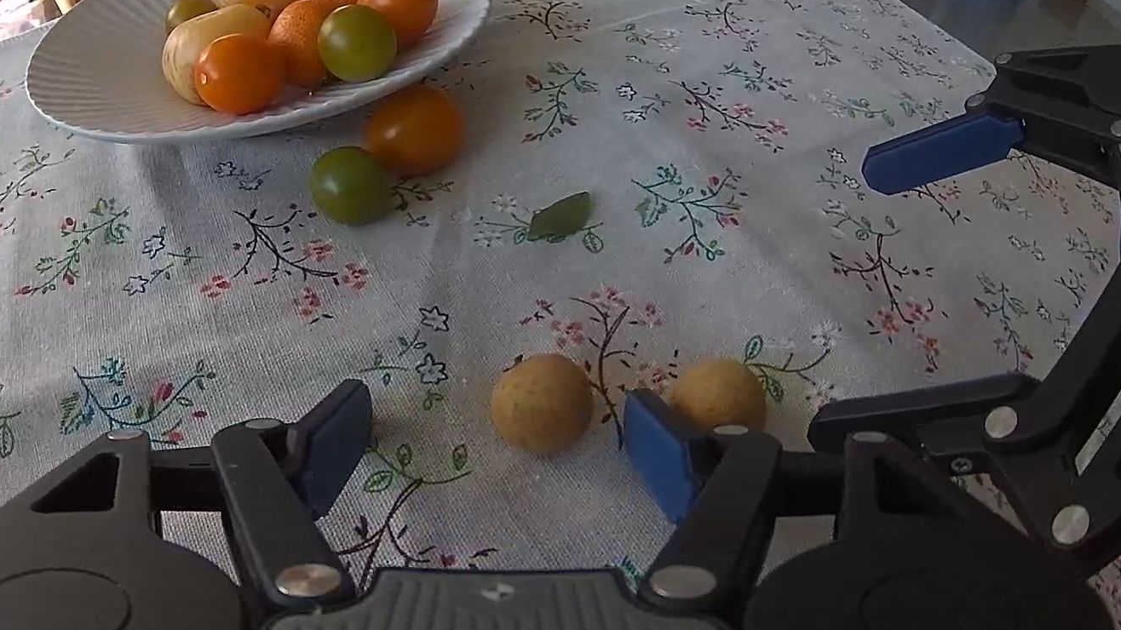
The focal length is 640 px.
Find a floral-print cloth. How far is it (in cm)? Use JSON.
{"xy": [40, 288], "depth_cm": 17.5}
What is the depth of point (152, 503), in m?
0.075
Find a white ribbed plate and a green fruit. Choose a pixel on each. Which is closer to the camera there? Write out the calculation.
White ribbed plate: pixel (97, 81), depth ≈ 22.7 cm
Green fruit: pixel (347, 188), depth ≈ 20.1 cm
Comparison: 20.1 < 22.7
Closer: green fruit
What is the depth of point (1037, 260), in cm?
21.4
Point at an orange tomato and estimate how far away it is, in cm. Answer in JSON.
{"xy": [239, 73], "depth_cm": 20.7}
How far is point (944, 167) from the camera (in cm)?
16.6
